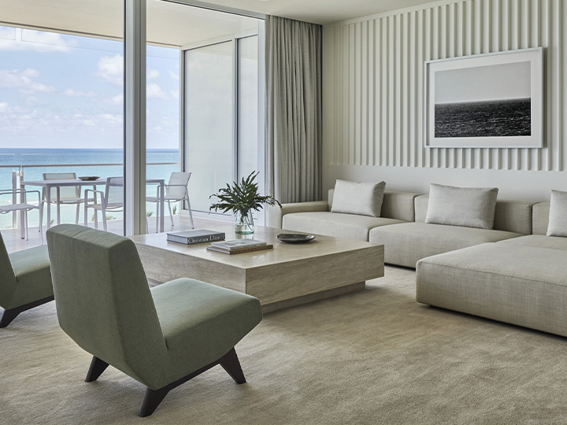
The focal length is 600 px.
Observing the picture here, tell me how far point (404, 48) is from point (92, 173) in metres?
3.33

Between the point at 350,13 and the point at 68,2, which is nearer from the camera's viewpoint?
the point at 68,2

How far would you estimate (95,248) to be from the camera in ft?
6.87

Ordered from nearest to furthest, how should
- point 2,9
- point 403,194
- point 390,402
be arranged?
point 390,402 < point 2,9 < point 403,194

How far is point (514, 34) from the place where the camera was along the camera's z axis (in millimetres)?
5283

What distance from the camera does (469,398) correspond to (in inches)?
96.2

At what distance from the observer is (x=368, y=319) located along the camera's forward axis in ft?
11.8

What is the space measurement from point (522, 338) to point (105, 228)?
376 cm

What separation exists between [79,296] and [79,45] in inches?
140

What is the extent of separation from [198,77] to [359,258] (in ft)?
9.51

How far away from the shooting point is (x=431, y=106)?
5926 millimetres

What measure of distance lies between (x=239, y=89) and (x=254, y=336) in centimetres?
382

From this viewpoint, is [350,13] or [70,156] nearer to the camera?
[70,156]

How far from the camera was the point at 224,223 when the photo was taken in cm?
604

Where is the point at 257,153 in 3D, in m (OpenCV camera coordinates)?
(-0.30, -0.66, 6.73)

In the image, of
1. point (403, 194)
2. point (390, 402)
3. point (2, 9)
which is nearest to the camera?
point (390, 402)

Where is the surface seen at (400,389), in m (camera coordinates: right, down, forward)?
(0.49, 0.75, 2.54)

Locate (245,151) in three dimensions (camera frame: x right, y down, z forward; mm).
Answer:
(-425, -678, 6639)

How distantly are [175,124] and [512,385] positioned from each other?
13.9 feet

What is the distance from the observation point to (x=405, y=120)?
20.3 ft

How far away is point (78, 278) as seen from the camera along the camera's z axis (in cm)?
226

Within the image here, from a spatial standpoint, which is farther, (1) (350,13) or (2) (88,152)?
(1) (350,13)

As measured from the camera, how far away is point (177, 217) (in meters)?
6.01
